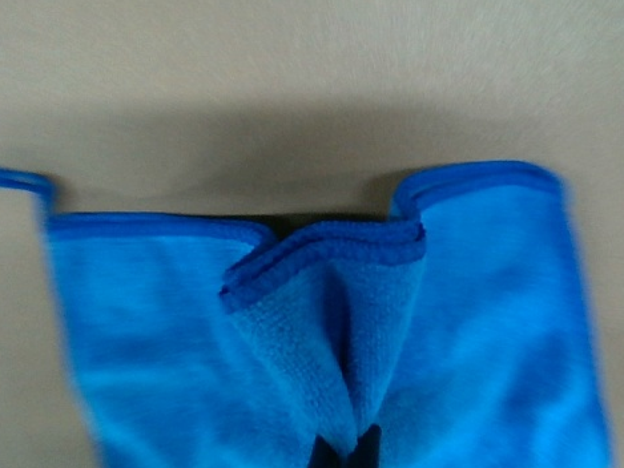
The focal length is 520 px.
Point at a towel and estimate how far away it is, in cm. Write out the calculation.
Pixel: (226, 343)
Edge pixels: (66, 346), (592, 335)
Size in the image = sqrt((592 - 66)^2 + (346 - 335)^2) = 526 px
True size: about 20.2 cm
Depth = focal length * true size / size in the image = 520 * 20.2 / 526 = 20.0 cm
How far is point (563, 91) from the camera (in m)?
0.178
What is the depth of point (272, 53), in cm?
17.6
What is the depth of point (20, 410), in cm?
22.3
